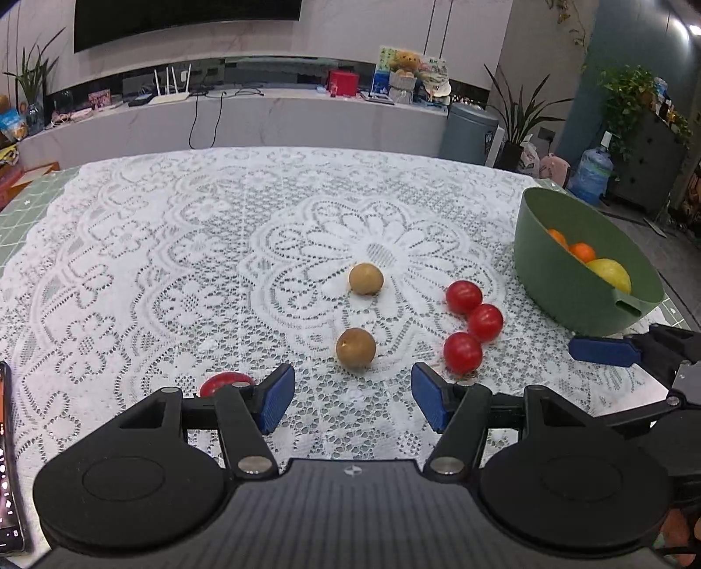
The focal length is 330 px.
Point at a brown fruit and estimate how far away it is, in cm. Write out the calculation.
Position in the image: (356, 346)
Edge pixels: (336, 348), (376, 348)
Apparent size = 376 - 336 = 40 px
Physical size ~ 2.6 cm
Distance from the camera = focal length * physical size / apparent size = 330 * 2.6 / 40 = 21.4 cm
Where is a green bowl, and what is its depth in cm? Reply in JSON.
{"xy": [578, 299], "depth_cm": 23.2}
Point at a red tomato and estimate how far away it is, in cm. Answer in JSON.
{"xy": [461, 348], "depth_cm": 21.6}
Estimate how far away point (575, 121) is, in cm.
177.4
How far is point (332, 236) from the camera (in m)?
0.324
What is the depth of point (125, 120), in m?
1.104
